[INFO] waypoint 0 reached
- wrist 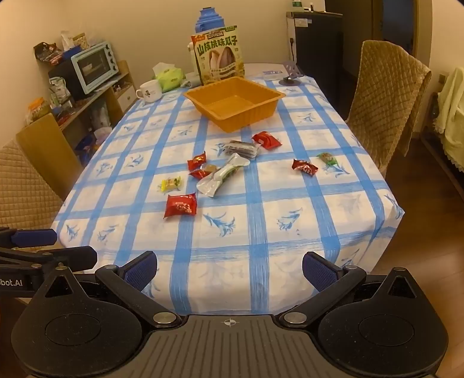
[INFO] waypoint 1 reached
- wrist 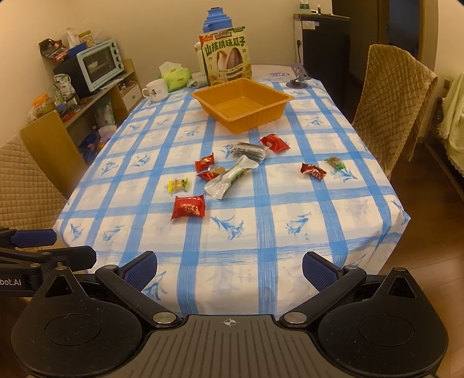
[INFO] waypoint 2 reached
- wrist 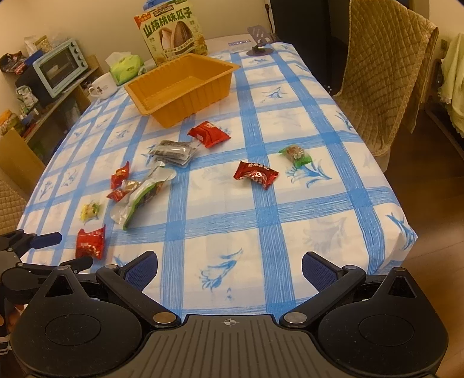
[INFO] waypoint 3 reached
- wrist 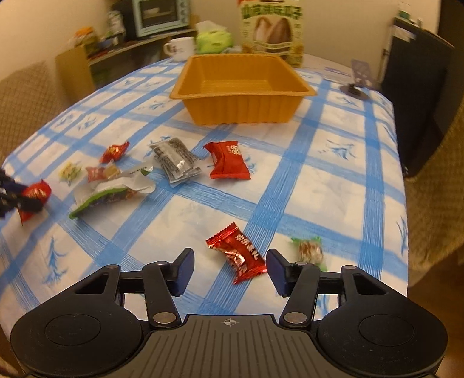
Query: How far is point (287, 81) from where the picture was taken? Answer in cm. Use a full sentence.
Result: From where the picture was taken, point (287, 81) is about 39.0 centimetres away.
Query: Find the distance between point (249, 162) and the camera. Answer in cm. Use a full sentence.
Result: Judging by eye, point (249, 162) is 28.3 centimetres from the camera.
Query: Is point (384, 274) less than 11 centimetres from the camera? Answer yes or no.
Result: no
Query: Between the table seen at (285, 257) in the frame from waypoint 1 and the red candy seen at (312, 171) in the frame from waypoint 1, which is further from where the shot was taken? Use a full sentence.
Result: When the red candy seen at (312, 171) in the frame from waypoint 1 and the table seen at (285, 257) in the frame from waypoint 1 are compared by camera distance, the farther is the red candy.
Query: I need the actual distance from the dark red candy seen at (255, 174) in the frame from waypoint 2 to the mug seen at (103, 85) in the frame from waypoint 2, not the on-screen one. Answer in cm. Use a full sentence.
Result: The actual distance between the dark red candy seen at (255, 174) in the frame from waypoint 2 and the mug seen at (103, 85) in the frame from waypoint 2 is close to 73.5 centimetres.
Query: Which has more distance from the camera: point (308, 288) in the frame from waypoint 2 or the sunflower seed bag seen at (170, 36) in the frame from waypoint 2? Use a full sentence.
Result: From the camera's viewpoint, the farther of the sunflower seed bag seen at (170, 36) in the frame from waypoint 2 and point (308, 288) in the frame from waypoint 2 is the sunflower seed bag seen at (170, 36) in the frame from waypoint 2.
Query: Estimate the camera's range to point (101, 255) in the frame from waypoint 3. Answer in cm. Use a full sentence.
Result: Looking through the camera, point (101, 255) in the frame from waypoint 3 is about 19.2 centimetres away.
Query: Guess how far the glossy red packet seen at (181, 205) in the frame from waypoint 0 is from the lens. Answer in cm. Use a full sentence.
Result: From where the picture was taken, the glossy red packet seen at (181, 205) in the frame from waypoint 0 is about 38.9 centimetres away.
